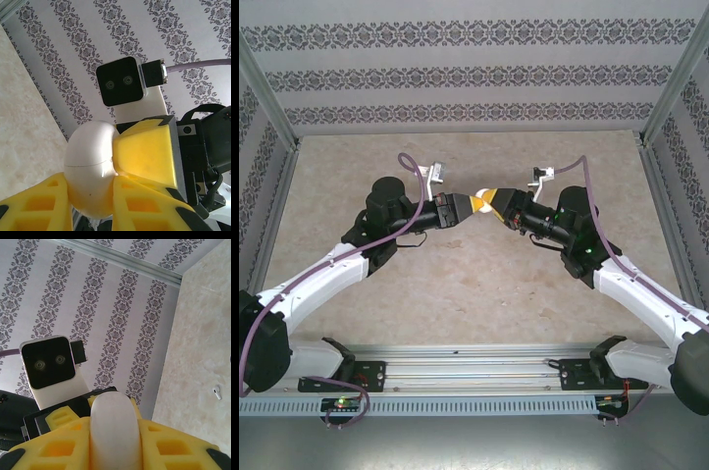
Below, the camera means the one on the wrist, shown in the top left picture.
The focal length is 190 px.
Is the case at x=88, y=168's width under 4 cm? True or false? True.
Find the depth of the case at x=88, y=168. 8.4 cm.
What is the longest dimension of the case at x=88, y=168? 4.6 cm.
